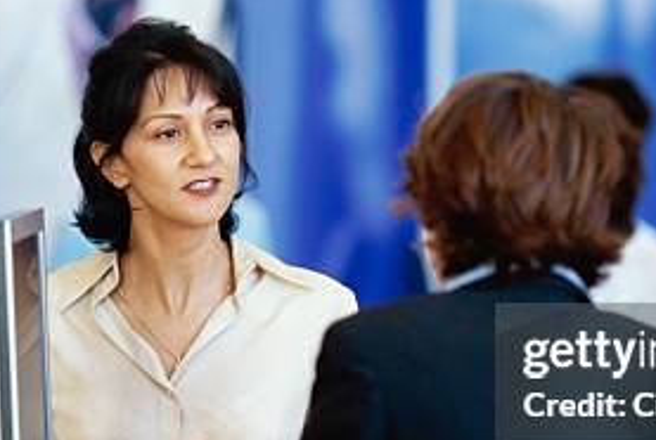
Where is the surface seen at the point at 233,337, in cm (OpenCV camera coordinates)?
(-14, 18, 586)

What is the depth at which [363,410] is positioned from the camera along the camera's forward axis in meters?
4.46

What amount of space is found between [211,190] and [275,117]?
258 inches

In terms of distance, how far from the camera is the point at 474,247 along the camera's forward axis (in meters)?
4.58

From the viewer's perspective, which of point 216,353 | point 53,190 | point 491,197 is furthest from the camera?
point 53,190

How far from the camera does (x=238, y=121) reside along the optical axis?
235 inches

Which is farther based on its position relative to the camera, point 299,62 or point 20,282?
point 299,62

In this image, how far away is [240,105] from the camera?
5.97 meters

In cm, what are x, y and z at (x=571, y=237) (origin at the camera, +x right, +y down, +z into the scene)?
(28, 2, 455)

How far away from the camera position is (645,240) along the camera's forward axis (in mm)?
10306

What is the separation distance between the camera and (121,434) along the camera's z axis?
581 centimetres

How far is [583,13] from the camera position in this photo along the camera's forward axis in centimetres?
1346

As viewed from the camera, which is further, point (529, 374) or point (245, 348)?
point (245, 348)

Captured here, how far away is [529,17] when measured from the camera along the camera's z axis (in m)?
13.4

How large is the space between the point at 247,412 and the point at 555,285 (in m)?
1.29

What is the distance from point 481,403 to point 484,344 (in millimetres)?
72

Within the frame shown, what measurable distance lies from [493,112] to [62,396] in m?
1.49

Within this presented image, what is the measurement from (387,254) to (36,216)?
7.95 m

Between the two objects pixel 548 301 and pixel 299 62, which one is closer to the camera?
pixel 548 301

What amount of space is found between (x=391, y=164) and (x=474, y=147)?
8.47 m

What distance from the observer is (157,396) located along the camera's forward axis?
5.80 meters

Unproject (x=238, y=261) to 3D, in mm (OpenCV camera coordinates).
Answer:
(-138, 64, 5985)

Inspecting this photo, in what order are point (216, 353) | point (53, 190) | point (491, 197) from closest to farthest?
point (491, 197) < point (216, 353) < point (53, 190)
